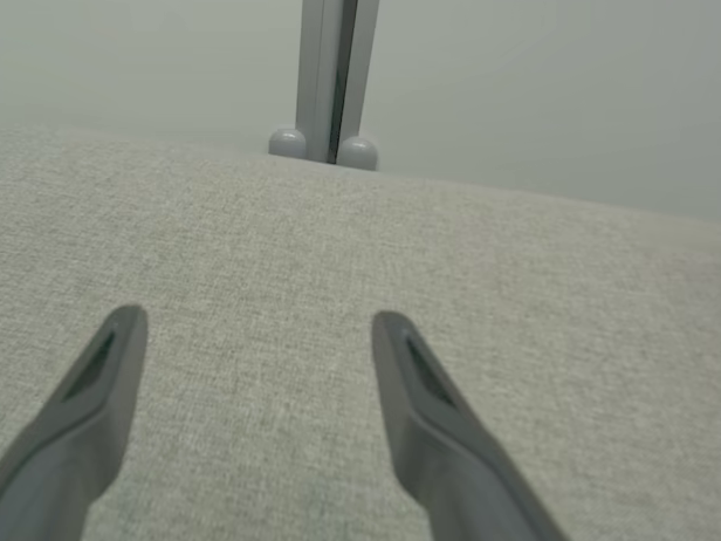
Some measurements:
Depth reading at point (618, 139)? 53.4 cm
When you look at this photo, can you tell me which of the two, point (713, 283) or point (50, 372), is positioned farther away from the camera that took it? Point (713, 283)
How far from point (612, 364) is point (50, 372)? 17.1 cm
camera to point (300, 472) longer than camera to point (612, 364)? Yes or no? No
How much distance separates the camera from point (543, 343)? 19.4 cm
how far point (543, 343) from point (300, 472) 9.4 cm
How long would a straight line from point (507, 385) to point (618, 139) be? 42.5 cm
